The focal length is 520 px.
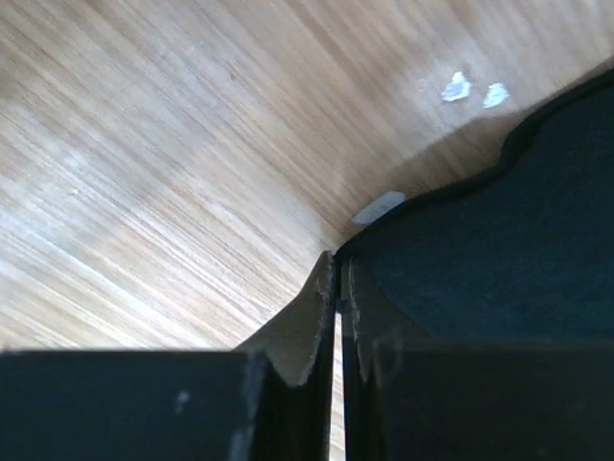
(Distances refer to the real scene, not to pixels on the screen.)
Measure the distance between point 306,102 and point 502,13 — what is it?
0.171 feet

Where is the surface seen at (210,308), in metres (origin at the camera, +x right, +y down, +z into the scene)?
(-0.033, 0.026, 0.181)

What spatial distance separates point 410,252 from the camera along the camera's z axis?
160mm

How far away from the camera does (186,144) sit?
14.1 cm

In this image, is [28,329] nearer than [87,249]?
No

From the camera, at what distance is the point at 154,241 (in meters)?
0.16

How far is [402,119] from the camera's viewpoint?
13.4 centimetres

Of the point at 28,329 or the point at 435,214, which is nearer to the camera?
the point at 435,214

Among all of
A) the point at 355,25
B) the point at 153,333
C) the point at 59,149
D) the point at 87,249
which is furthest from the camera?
the point at 153,333

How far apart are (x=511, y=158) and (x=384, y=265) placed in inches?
2.02

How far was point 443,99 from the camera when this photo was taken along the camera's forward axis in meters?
0.13

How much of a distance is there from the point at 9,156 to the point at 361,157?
0.10 m

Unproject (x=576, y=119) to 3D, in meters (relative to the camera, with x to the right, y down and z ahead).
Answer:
(0.071, -0.029, 0.130)

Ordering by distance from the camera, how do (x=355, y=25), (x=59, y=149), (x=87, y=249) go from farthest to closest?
(x=87, y=249)
(x=59, y=149)
(x=355, y=25)

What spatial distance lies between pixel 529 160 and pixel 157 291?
0.405 feet

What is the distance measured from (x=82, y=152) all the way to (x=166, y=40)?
0.04 m

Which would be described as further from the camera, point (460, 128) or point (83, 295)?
point (83, 295)

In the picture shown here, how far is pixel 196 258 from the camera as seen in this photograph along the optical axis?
0.17m

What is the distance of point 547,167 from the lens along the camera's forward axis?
0.14 meters

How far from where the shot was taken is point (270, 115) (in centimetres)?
13.4

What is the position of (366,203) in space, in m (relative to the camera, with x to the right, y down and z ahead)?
(0.018, -0.008, 0.151)

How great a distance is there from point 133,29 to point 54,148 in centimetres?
4.2

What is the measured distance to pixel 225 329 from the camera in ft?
0.61
